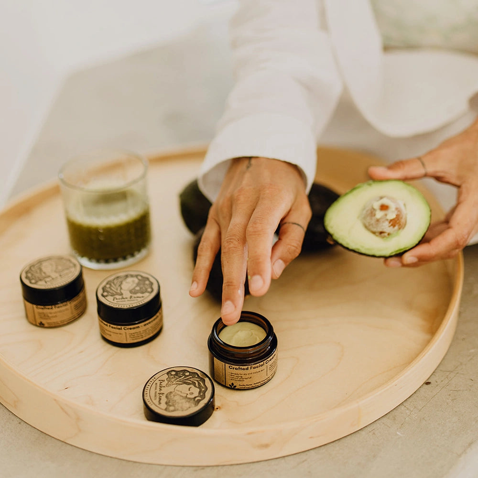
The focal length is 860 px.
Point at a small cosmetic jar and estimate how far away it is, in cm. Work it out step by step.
Location: (243, 352)
Edge pixels: (231, 387), (255, 313)
Apparent size = √((255 - 231)² + (387 - 313)²) = 78 px
True size ≈ 5.8 cm
Distance = focal length × true size / apparent size = 860 × 5.8 / 78 = 63.9 cm
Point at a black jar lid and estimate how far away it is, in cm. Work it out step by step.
Location: (179, 396)
Edge pixels: (143, 397), (213, 395)
Apparent size = √((213 - 143)² + (397 - 395)²) = 70 px
True size ≈ 5.1 cm
Distance = focal length × true size / apparent size = 860 × 5.1 / 70 = 62.7 cm
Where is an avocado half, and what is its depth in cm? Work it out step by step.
Location: (379, 218)
Edge pixels: (324, 224), (430, 212)
Apparent size = √((430 - 324)² + (224 - 212)²) = 107 px
True size ≈ 8.7 cm
Distance = focal length × true size / apparent size = 860 × 8.7 / 107 = 69.9 cm
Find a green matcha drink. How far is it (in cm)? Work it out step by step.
Location: (106, 208)
Edge pixels: (101, 152), (113, 267)
Apparent size = √((113 - 101)² + (267 - 152)²) = 116 px
True size ≈ 10.5 cm
Distance = focal length × true size / apparent size = 860 × 10.5 / 116 = 77.8 cm
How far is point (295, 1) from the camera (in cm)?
80.9
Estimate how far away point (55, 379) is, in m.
0.650
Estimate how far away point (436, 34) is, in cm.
88.0
